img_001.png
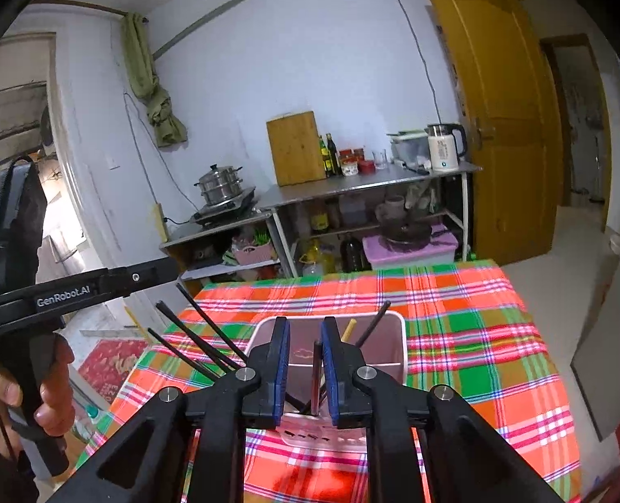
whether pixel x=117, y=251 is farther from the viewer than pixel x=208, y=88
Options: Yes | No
No
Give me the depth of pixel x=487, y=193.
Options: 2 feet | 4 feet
4 feet
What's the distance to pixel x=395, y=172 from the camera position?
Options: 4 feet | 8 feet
4 feet
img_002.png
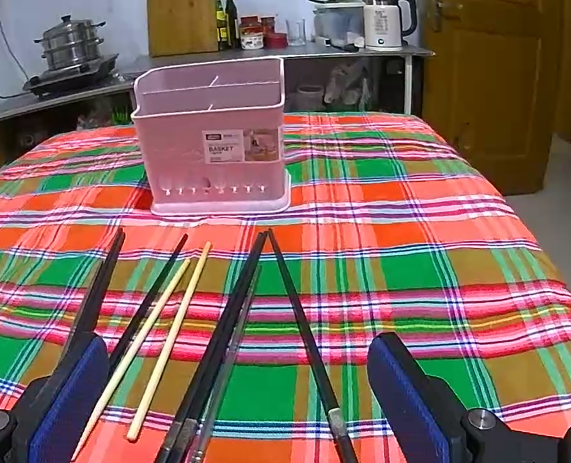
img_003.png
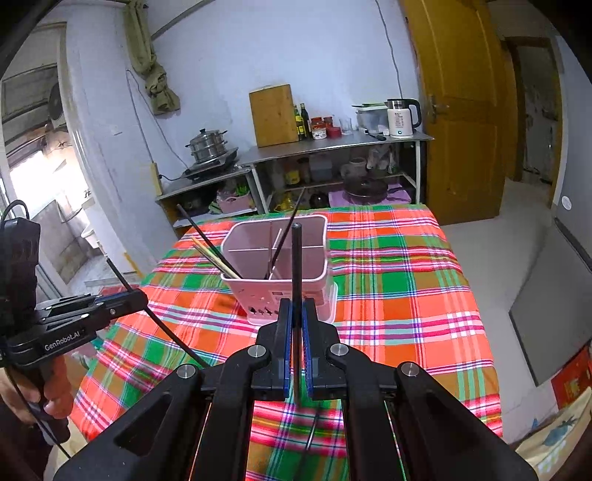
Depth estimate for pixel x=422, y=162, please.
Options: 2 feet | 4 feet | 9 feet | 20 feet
4 feet
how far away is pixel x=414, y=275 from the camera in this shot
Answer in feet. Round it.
1 foot.
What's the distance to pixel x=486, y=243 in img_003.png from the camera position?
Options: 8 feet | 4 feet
4 feet
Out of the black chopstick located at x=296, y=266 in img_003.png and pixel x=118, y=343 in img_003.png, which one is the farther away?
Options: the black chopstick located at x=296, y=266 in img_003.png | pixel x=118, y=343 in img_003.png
pixel x=118, y=343 in img_003.png
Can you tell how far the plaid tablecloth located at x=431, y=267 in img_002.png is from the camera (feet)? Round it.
1 foot.
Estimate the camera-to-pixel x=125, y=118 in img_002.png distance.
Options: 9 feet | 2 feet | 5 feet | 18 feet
5 feet
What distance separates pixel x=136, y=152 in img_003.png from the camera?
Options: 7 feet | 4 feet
4 feet
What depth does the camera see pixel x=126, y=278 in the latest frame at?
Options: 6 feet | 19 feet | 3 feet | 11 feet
6 feet
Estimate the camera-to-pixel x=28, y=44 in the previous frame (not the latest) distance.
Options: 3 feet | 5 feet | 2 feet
5 feet
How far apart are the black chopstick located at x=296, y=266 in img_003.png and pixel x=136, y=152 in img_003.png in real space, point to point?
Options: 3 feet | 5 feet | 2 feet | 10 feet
5 feet
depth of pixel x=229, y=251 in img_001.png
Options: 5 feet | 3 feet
5 feet
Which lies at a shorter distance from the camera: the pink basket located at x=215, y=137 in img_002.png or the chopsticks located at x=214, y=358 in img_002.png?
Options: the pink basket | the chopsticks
the chopsticks
